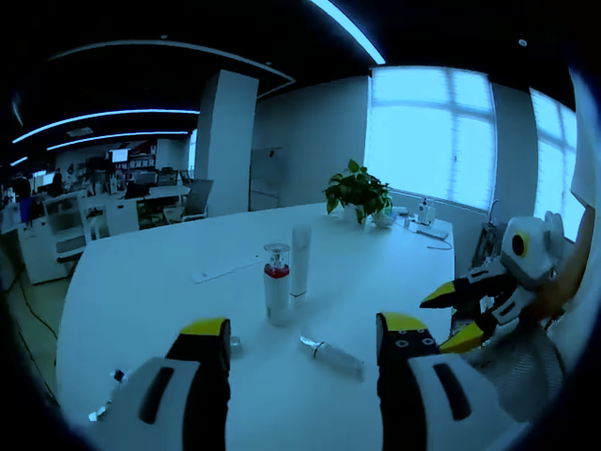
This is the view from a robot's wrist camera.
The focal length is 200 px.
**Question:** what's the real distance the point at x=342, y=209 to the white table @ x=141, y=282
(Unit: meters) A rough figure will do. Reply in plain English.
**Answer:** I get 1.4 m.

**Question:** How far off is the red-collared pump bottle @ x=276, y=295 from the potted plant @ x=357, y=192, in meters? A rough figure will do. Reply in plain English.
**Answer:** My estimate is 0.8 m.

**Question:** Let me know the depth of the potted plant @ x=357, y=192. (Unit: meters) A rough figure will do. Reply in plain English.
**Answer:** The depth is 1.0 m.

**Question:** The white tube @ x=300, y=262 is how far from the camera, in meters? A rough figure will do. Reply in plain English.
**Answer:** Estimated at 0.4 m.

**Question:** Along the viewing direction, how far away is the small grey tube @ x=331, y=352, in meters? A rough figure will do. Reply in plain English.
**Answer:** The depth is 0.3 m.

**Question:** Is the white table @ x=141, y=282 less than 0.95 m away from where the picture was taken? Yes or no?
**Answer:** Yes

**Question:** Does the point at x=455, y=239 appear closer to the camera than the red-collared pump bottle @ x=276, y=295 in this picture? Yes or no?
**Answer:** No

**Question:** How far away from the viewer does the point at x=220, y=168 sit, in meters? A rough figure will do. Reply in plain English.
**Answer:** The depth is 2.7 m.

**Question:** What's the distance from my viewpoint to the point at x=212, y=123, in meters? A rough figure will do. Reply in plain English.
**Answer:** 2.4 m, roughly.

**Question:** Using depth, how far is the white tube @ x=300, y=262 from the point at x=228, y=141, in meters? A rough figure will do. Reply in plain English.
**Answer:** 2.9 m

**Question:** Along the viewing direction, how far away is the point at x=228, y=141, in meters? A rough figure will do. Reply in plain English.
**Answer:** Maybe 2.6 m.

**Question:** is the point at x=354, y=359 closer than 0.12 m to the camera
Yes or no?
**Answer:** No

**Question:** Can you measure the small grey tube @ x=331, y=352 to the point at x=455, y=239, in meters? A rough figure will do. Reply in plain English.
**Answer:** roughly 2.3 m

